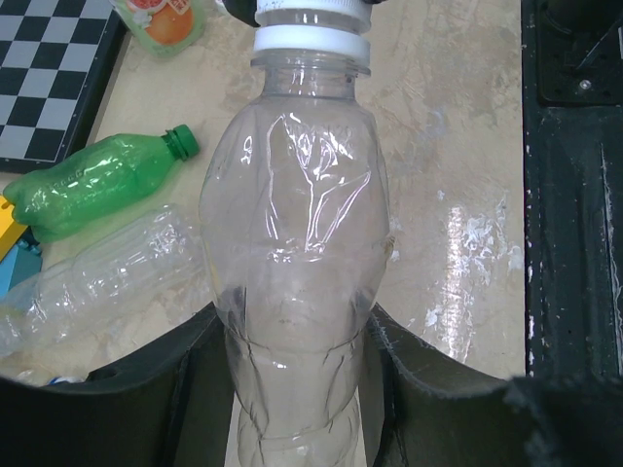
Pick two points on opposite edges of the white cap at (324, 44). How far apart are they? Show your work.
Physical size ≈ 2.9 cm
Edge pixels: (255, 35), (369, 50)
Apparent size = sqrt((369 - 255)^2 + (50 - 35)^2) = 115 px
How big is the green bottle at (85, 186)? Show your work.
Physical size ≈ 16.2 cm
Edge pixels: (15, 219), (194, 138)
Apparent size = sqrt((194 - 15)^2 + (219 - 138)^2) = 196 px
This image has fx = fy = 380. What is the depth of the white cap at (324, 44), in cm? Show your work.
Distance = focal length * physical size / apparent size = 380 * 2.9 / 115 = 9.6 cm
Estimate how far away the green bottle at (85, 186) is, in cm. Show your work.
Distance = focal length * physical size / apparent size = 380 * 16.2 / 196 = 31.4 cm
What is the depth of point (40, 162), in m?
0.37
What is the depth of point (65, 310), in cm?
29.3
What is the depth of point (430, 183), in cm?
34.3
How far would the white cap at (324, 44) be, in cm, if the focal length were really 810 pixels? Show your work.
Distance = focal length * physical size / apparent size = 810 * 2.9 / 115 = 20.4 cm
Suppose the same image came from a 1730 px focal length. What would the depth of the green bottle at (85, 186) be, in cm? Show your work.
Distance = focal length * physical size / apparent size = 1730 * 16.2 / 196 = 143.0 cm
